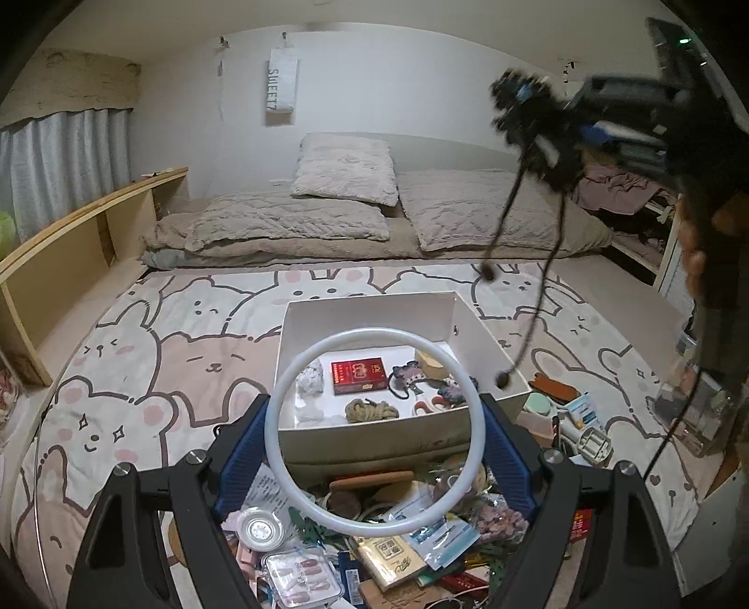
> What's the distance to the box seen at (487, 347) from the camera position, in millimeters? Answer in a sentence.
Along the camera's viewing axis, the box seen at (487, 347) is 421 millimeters out.
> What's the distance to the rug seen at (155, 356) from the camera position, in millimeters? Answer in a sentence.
Along the camera's viewing axis, the rug seen at (155, 356) is 475 millimeters out.
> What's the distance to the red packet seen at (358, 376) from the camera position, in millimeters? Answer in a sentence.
Along the camera's viewing axis, the red packet seen at (358, 376) is 464 millimeters out.
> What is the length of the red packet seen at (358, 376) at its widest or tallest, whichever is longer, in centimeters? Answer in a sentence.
Measured end to end, the red packet seen at (358, 376) is approximately 8.8 centimeters.
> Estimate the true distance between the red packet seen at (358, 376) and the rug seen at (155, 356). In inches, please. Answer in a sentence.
As the crow flies, the red packet seen at (358, 376) to the rug seen at (155, 356) is 17.0 inches.
